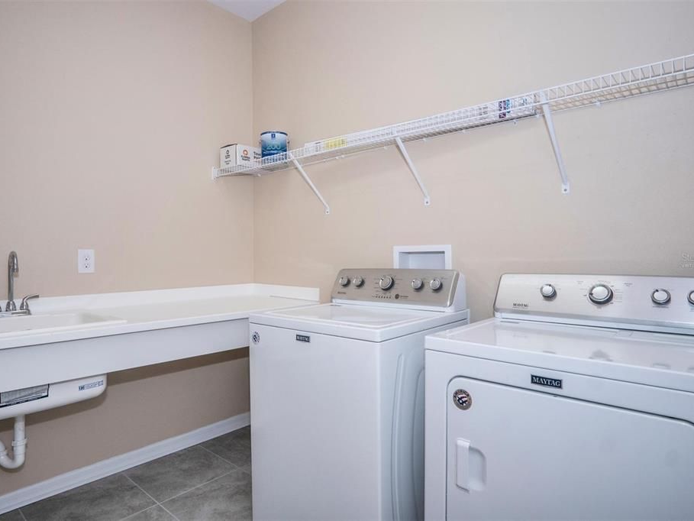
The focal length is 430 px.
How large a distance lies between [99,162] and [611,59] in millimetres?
2195

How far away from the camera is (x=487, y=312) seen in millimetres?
1756

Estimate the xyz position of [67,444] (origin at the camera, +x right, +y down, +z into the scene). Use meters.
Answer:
(-1.32, 0.87, 2.01)

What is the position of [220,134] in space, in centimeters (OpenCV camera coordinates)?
(-77, -76, 260)

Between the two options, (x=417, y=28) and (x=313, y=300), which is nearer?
(x=417, y=28)

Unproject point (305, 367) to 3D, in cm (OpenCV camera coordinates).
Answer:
(-14, 36, 146)

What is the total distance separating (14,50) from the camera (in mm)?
1838

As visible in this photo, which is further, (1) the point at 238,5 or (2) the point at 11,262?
(1) the point at 238,5

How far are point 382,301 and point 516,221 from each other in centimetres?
60

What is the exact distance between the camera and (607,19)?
148 cm

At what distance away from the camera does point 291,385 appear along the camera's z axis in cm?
151

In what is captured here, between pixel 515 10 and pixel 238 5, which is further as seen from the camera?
pixel 238 5

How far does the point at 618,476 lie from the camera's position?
0.91 m

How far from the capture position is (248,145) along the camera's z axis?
277 centimetres

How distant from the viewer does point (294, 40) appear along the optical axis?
252 centimetres

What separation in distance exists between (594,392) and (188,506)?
1.73m

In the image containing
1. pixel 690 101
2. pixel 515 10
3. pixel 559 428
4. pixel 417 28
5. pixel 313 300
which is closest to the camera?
pixel 559 428

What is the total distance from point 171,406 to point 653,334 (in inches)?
88.2

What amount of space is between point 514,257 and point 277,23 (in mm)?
2012

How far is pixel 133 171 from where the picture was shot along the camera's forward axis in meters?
2.22

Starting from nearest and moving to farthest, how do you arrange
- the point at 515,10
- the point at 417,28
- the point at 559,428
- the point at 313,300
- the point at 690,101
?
the point at 559,428
the point at 690,101
the point at 515,10
the point at 417,28
the point at 313,300

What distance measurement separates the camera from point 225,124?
263cm

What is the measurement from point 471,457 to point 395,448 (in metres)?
0.28
